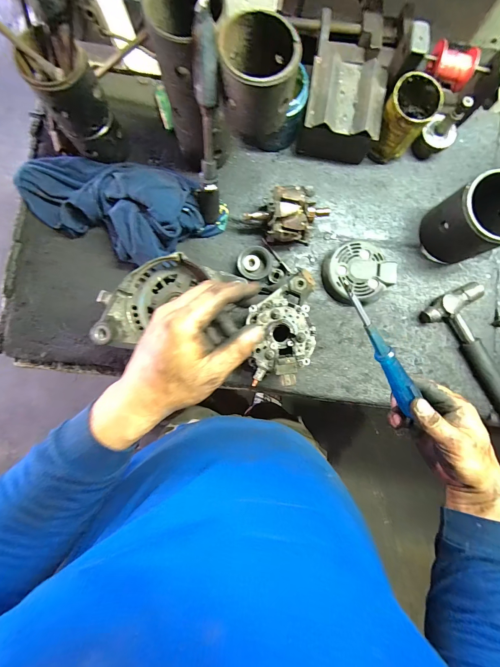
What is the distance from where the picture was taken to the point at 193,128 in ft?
1.425

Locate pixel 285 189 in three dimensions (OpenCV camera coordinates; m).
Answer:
(0.055, -0.223, 0.462)

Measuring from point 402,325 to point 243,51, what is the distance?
464 millimetres

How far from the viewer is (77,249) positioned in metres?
0.530

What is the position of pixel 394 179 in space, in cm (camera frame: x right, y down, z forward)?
(26.8, -28.6, 54.7)

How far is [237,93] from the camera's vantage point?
33.4cm

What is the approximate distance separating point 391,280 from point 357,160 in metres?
0.225

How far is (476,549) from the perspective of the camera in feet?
1.023

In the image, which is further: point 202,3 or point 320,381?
point 320,381

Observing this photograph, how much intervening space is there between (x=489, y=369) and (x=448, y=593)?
1.117ft

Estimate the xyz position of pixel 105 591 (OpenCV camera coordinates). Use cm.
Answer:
(-8.0, 14.3, 17.4)

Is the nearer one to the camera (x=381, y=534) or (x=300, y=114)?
(x=300, y=114)

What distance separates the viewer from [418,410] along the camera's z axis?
331 millimetres

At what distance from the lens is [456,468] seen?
0.315 metres

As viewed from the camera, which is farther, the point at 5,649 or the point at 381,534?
the point at 381,534

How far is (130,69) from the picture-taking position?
0.528 m

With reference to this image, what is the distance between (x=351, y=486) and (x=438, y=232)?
1163mm

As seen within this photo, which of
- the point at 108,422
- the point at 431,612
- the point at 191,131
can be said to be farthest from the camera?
the point at 191,131

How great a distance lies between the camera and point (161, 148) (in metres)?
0.533

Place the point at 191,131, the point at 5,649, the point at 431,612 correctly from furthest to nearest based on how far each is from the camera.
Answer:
the point at 191,131 > the point at 431,612 > the point at 5,649

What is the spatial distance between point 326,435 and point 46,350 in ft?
3.561

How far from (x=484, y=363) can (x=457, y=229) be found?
22.8cm

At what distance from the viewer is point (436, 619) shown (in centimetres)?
32.1
